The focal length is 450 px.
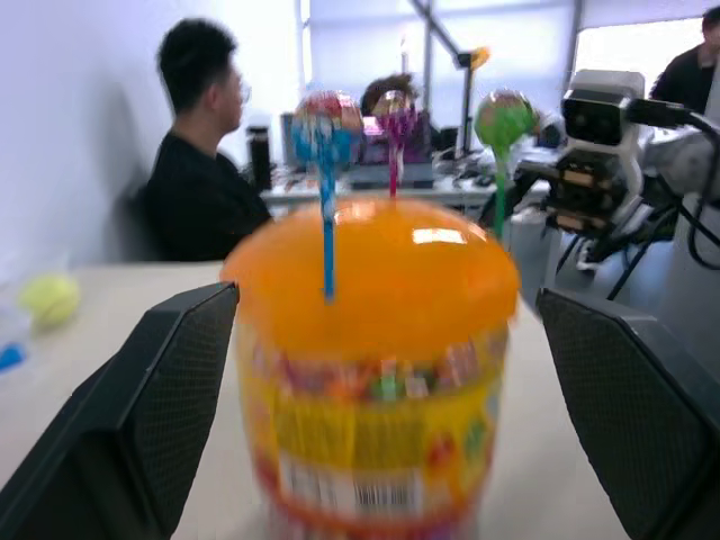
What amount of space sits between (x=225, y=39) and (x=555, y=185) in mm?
870

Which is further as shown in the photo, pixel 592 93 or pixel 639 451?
pixel 592 93

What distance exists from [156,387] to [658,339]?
0.07 m

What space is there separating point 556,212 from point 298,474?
0.29 metres

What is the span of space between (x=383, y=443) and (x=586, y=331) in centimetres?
10.8

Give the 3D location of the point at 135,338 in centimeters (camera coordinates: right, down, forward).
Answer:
(-3.5, 1.1, 7.0)

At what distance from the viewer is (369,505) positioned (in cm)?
17.8

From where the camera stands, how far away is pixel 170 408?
0.217ft

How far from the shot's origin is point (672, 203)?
38.5cm

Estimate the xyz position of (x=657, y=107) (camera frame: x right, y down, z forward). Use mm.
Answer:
(202, -111, 300)

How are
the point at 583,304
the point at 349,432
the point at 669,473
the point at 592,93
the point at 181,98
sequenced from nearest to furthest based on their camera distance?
the point at 669,473 → the point at 583,304 → the point at 349,432 → the point at 592,93 → the point at 181,98

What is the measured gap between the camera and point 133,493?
61 millimetres

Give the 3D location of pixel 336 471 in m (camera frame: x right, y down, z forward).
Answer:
(-0.009, 0.079, 0.174)

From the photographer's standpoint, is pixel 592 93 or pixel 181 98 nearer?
pixel 592 93

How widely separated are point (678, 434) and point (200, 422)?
0.238 feet

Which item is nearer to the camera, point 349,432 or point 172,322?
point 172,322

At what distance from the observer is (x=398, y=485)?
0.574ft

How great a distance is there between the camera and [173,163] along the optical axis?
97.0 centimetres

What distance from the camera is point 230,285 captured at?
0.323 feet

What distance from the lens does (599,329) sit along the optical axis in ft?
0.25

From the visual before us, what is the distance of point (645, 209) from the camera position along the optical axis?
36.3 cm

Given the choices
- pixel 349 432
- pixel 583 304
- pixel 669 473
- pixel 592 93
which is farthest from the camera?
pixel 592 93
